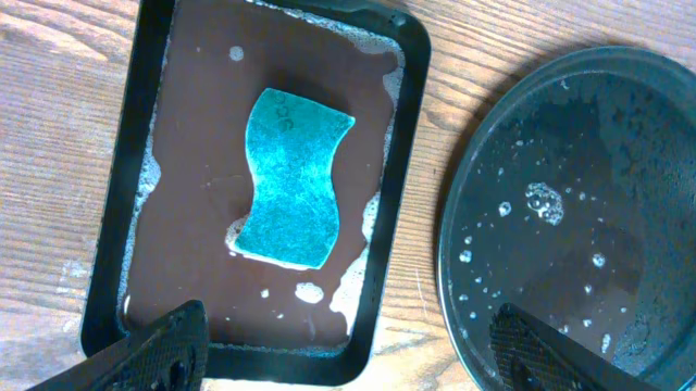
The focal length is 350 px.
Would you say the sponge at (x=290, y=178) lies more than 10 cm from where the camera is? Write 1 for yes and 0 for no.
1
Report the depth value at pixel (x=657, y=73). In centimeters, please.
33.0
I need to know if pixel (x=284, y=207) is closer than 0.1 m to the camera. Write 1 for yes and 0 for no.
0
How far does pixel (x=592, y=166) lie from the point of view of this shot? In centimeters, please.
33.0
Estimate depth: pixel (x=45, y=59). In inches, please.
9.3
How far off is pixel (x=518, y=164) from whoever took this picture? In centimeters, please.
31.2
